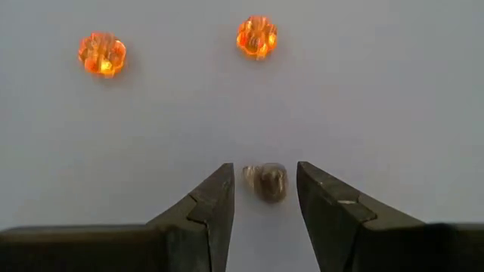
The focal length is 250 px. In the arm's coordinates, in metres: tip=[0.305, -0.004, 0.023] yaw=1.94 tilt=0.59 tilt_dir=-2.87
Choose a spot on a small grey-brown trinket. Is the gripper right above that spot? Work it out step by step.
Small grey-brown trinket: at (266, 181)
Going straight down, the gripper lands at: (259, 178)
Error right in the picture ≈ 0.004 m
Error up in the picture ≈ -0.001 m
Picture right, in the arm's axes = (cos(yaw), sin(yaw)) = (cos(1.94), sin(1.94)) = (-0.361, 0.933)
Picture up, in the arm's axes = (-sin(yaw), cos(yaw)) = (-0.933, -0.361)
Move = error right × picture right + error up × picture up = 0.004 × (-0.361, 0.933) + (-0.001) × (-0.933, -0.361) = (-0.001, 0.004) m
Goal = tip + move = (0.305, -0.004) + (-0.001, 0.004) = (0.304, 0.000) m
Distance to move = √((-0.001)² + 0.004²) = 0.004 m
Lined up (within 0.02 m)? 0.004 < 0.02, so yes
